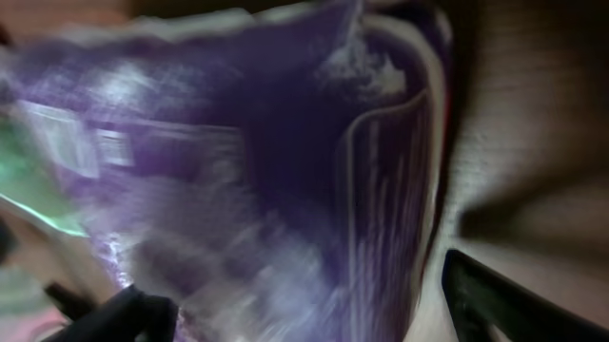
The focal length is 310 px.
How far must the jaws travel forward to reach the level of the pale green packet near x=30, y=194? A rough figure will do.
I'd say 5in.
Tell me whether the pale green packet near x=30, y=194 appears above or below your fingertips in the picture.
In the picture, the pale green packet near x=30, y=194 is above the fingertips.
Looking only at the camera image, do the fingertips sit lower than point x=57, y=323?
No.
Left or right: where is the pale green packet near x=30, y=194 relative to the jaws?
Going by the photo, left.
